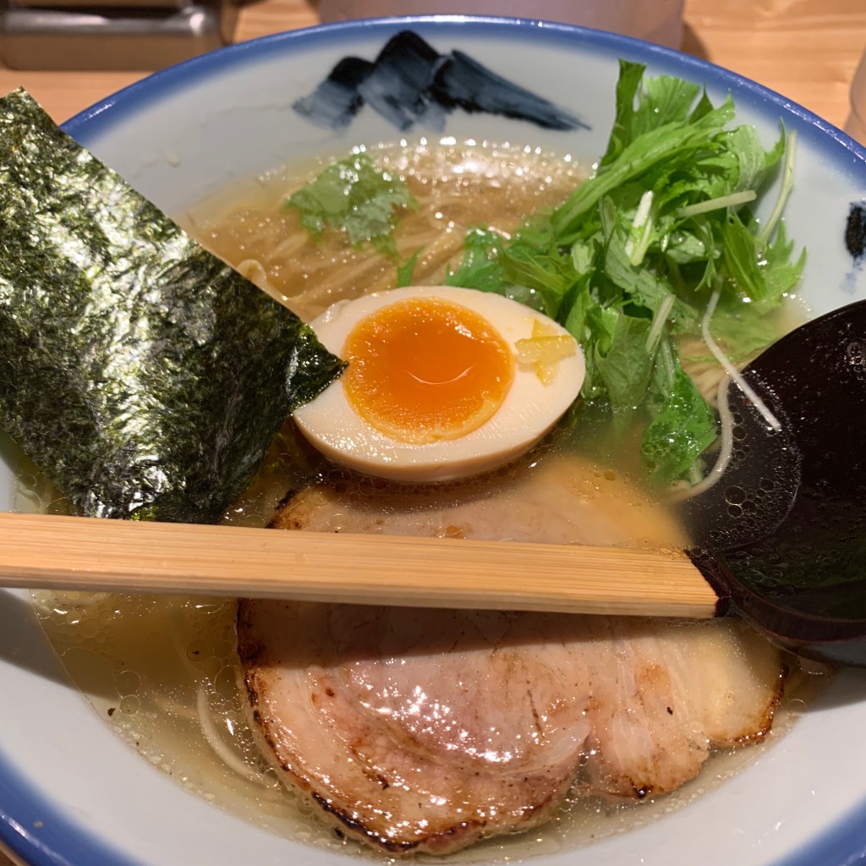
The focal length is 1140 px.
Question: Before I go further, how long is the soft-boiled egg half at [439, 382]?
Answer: roughly 57 millimetres

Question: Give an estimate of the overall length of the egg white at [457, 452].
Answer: roughly 56 millimetres

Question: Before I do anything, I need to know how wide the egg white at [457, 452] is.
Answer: roughly 38 millimetres

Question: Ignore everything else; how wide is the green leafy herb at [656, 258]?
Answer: roughly 70 millimetres

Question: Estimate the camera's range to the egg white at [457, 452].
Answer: roughly 218 millimetres

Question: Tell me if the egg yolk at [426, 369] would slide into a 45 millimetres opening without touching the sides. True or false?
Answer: true

